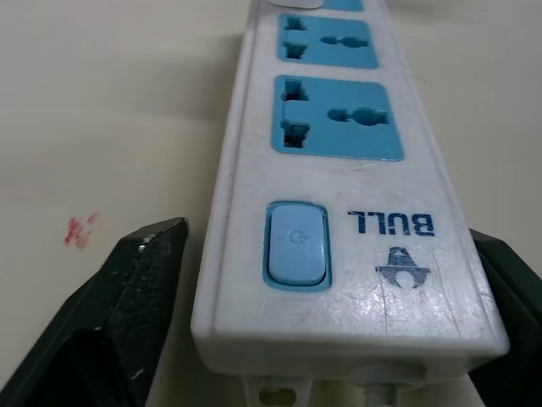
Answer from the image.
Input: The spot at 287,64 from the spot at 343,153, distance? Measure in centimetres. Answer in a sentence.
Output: Going straight from the spot at 287,64 to the spot at 343,153 covers 4.5 centimetres.
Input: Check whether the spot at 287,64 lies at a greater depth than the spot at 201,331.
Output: yes
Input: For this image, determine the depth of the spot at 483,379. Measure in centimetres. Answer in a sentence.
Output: The spot at 483,379 lies at roughly 7.0 centimetres from the camera.
